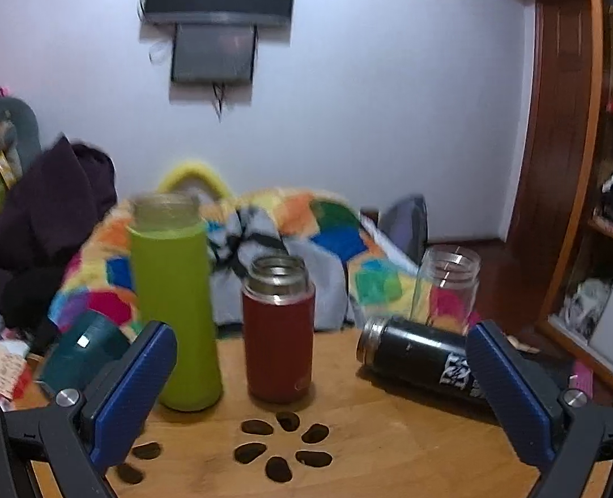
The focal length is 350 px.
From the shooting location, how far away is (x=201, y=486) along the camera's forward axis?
0.197 m

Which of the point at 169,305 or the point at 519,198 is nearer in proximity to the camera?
the point at 169,305

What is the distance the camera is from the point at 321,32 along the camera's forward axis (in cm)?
153.7

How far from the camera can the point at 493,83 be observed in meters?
1.892

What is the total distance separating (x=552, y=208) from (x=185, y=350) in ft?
7.861

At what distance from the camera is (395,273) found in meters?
0.714

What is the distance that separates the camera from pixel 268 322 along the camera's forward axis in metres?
0.259

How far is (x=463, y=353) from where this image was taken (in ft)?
0.894

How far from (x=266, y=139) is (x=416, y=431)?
5.388ft

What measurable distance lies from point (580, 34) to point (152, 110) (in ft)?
8.477

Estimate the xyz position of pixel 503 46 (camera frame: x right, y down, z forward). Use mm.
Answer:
(1339, -1366, 1799)

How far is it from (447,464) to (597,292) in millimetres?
1610

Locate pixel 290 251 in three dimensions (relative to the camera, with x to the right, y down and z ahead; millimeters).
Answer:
(-30, 4, 664)

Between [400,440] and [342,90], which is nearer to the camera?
[400,440]

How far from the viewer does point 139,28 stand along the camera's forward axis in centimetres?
130.4

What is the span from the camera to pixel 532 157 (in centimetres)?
201.2

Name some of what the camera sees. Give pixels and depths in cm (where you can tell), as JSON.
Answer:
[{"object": "dark teal cup", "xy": [87, 357], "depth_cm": 23.8}, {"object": "flower-shaped cutout", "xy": [282, 442], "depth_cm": 24.7}, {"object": "round wooden table", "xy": [379, 482], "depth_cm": 20.8}, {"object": "red cup", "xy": [278, 332], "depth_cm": 26.2}, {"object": "tall green cup", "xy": [175, 295], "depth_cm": 23.3}, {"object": "clear glass jar", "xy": [448, 286]}]

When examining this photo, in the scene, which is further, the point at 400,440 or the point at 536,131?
the point at 536,131
